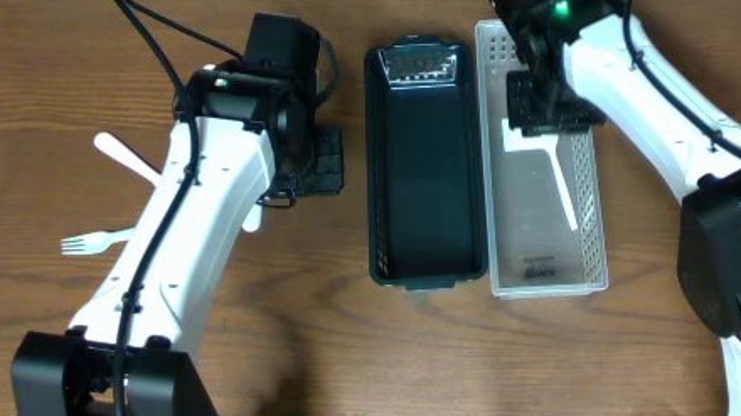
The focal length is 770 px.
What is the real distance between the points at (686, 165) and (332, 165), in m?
0.35
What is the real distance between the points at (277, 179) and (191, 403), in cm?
28.7
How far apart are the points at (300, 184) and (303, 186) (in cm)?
0.4
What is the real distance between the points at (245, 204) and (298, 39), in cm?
17.4
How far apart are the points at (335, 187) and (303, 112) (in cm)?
13.4
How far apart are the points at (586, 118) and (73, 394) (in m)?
0.53
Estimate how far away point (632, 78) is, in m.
0.58
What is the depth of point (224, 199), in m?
0.50
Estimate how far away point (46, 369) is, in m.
0.41
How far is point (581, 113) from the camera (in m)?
0.80
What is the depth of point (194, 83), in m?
0.56
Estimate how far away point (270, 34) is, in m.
0.63
